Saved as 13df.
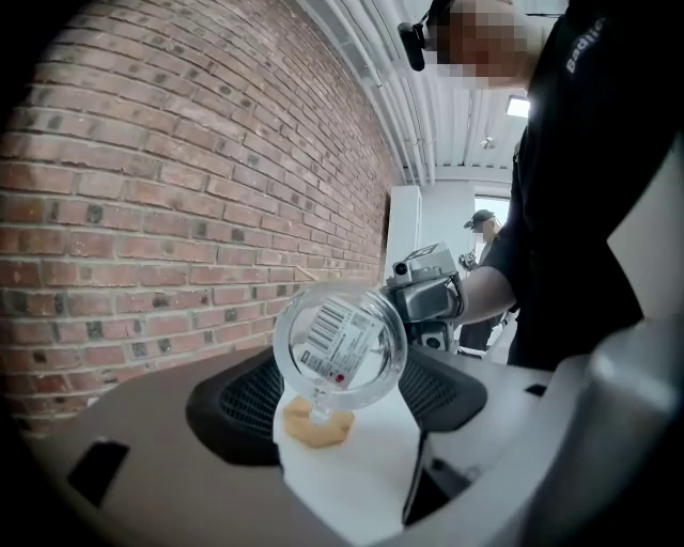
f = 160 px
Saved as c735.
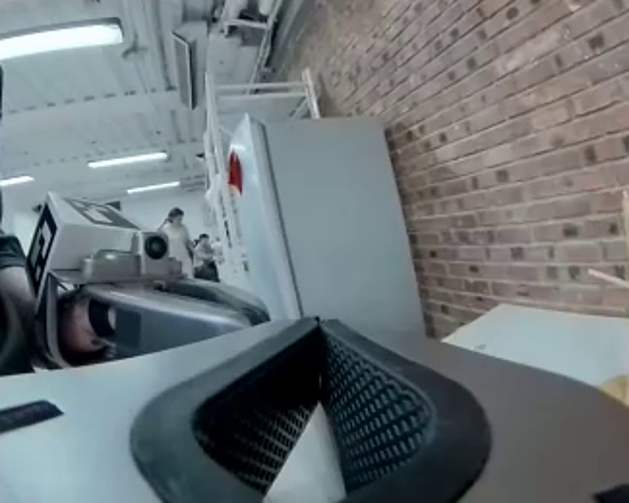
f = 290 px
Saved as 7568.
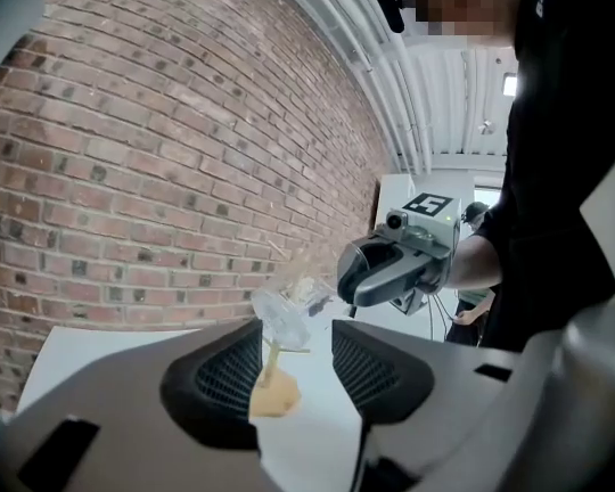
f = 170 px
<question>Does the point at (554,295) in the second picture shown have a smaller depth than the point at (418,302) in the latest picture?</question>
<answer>Nope.</answer>
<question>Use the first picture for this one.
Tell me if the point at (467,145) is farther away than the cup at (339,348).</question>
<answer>Yep.</answer>
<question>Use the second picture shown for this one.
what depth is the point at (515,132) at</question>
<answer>Approximately 25.8 inches.</answer>
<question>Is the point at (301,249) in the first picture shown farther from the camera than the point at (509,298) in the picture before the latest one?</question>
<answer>Nope.</answer>
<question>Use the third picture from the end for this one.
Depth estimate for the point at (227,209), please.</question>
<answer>Approximately 14.4 inches.</answer>
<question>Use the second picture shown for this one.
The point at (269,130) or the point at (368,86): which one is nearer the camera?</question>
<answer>The point at (269,130).</answer>
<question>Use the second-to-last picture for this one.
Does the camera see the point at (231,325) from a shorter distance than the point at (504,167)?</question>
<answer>Yep.</answer>
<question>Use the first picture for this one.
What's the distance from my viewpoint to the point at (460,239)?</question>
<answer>Approximately 87.1 inches.</answer>
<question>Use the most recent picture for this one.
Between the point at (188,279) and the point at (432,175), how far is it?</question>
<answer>Approximately 125.8 inches.</answer>
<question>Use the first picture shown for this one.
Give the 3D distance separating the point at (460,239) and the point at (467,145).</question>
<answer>Approximately 57.0 inches.</answer>
